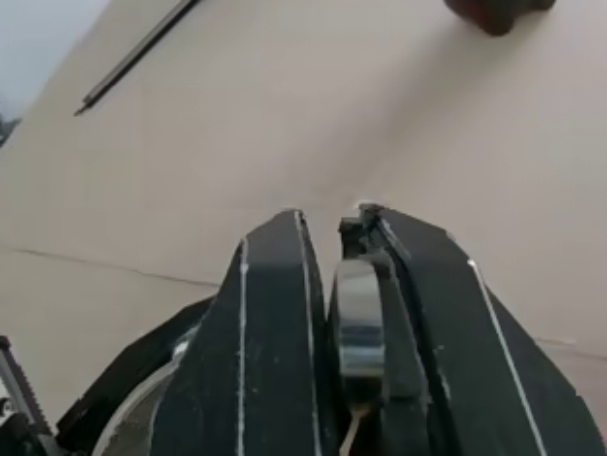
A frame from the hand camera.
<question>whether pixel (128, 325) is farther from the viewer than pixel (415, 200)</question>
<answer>yes</answer>
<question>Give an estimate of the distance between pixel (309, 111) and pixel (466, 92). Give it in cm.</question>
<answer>approximately 10.0 centimetres</answer>
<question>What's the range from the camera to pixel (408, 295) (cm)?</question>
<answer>approximately 7.6 centimetres</answer>
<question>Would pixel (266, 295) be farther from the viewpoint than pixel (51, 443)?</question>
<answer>no</answer>
